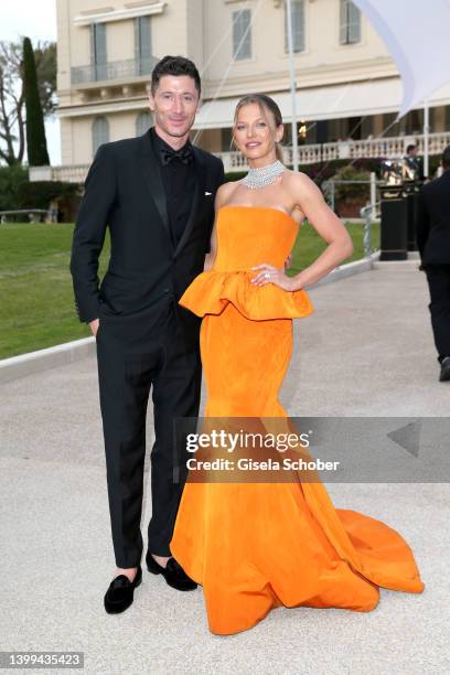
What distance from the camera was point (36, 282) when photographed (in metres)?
13.7

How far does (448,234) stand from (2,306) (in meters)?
6.66

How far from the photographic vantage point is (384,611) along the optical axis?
3504mm

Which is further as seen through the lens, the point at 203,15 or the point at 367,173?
the point at 203,15

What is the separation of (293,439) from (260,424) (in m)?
0.17

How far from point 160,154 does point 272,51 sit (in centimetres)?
4011

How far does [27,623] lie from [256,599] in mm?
947

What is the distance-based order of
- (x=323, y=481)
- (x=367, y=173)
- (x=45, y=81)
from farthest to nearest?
1. (x=45, y=81)
2. (x=367, y=173)
3. (x=323, y=481)

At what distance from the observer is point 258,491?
136 inches

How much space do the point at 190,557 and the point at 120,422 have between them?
651mm

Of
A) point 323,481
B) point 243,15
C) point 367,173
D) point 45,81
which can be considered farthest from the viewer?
point 45,81

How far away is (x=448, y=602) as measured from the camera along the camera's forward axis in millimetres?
3582

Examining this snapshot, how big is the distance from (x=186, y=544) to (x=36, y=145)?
4455 cm

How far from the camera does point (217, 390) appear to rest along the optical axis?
3.49 meters

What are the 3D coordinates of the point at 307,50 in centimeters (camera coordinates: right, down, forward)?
(402, -1405, 4081)

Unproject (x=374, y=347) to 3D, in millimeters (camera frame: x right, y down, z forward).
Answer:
(1738, 122, 9703)

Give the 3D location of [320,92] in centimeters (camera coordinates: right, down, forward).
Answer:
(450, -1158, 3938)

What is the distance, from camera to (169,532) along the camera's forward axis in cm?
385

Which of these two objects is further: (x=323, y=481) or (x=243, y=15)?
(x=243, y=15)

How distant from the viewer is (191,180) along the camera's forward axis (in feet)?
11.6

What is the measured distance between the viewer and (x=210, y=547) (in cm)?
336

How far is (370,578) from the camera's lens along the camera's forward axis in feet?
11.8
